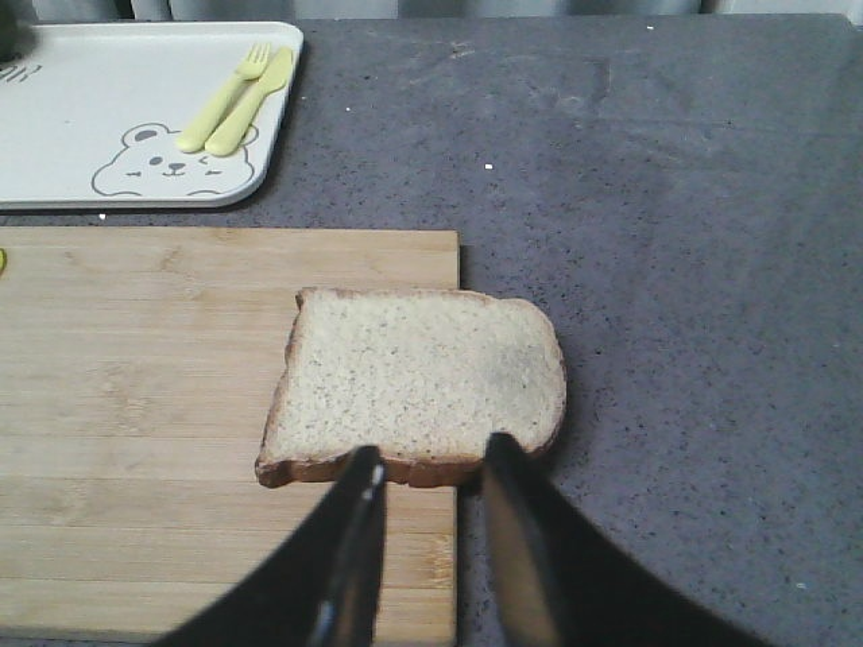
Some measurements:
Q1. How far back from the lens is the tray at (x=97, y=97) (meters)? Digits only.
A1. 0.553

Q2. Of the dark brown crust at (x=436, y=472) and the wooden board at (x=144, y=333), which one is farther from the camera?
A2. wooden board

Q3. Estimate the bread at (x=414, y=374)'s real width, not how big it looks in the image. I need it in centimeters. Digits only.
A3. 13.6

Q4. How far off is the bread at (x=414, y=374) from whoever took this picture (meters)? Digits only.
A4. 0.319

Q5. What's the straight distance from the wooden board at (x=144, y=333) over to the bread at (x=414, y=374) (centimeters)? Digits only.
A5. 15.4

